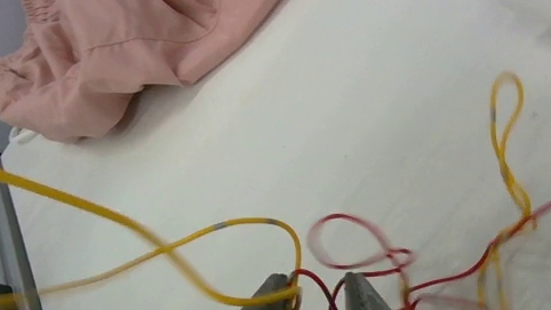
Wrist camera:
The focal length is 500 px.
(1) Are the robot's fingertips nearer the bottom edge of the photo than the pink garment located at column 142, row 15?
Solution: yes
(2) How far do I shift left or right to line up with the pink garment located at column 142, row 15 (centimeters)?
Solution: 11.0 centimeters left
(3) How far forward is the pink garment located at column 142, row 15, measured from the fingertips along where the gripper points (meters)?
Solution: 0.215 meters
